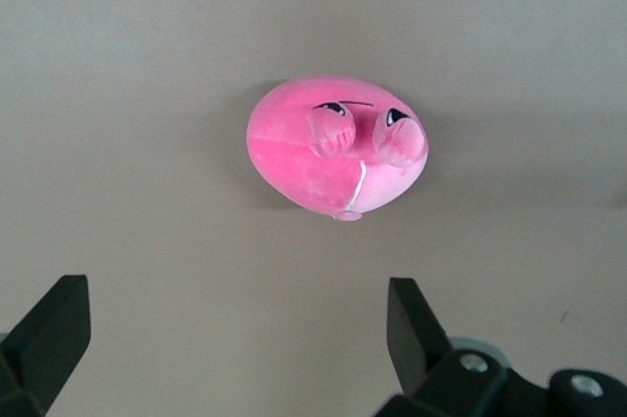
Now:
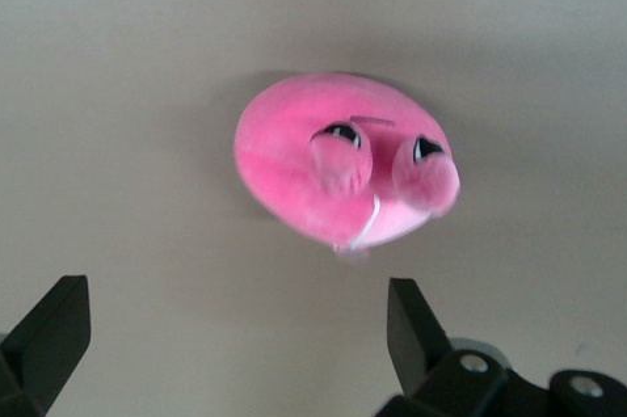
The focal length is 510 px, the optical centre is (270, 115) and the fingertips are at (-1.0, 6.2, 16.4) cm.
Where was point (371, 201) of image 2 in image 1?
[359, 166]
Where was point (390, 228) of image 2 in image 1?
[377, 190]
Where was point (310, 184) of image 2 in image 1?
[309, 156]
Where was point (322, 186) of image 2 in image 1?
[318, 152]
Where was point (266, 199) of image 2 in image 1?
[275, 179]
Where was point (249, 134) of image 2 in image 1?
[258, 125]
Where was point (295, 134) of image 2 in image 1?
[295, 118]
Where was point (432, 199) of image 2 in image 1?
[403, 153]
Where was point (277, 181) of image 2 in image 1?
[282, 160]
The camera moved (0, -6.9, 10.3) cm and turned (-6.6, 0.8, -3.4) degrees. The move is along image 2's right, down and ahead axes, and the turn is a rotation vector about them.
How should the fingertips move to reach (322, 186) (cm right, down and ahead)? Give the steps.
Match in image 1: (318, 152)
Lens distortion: small
With the camera's turn undone = (318, 152) rotated by (6.6, -0.8, 3.4) degrees = (310, 96)
Parallax in y = 96 − 186 = -90 px
Pixels from centre = 96 − 115 = -19 px
Depth = (focal length × move down − pixels from centre × move ahead) ÷ parallax = (510 × (-6.9) − (-19) × 10.3) ÷ (-90) = (-3519 − (-195.7)) ÷ (-90) = -3323.3 ÷ (-90) = 36.9 cm
Right of the camera = (x − centre x) × depth ÷ focal length = (322 − 270) × 36.9 ÷ 510 = 3.8 cm
Down from the camera = (y − centre y) × depth ÷ focal length = (186 − 115) × 36.9 ÷ 510 = 5.1 cm
From the fingertips = (right, down, depth) − fingertips = (3.8, 5.1, 36.9) − (-1.0, 6.2, 16.4) = (4.8, -1.1, 20.5) cm
Would the fingertips close on that exact spot? no
